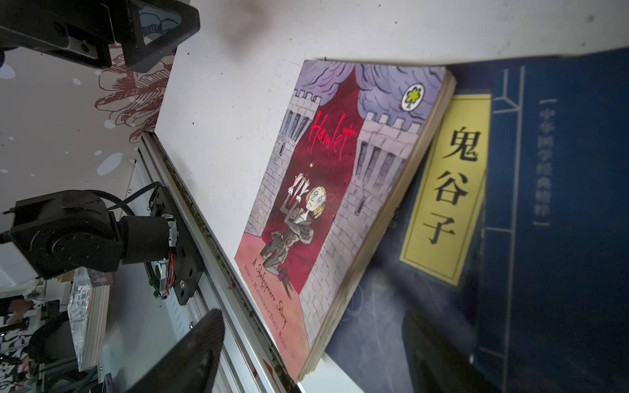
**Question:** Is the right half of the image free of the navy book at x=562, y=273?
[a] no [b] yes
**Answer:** a

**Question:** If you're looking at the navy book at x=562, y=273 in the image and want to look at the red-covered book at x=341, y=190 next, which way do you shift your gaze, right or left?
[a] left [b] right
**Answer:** a

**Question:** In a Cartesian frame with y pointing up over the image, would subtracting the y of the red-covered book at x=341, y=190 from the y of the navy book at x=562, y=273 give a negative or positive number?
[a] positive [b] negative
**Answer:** b

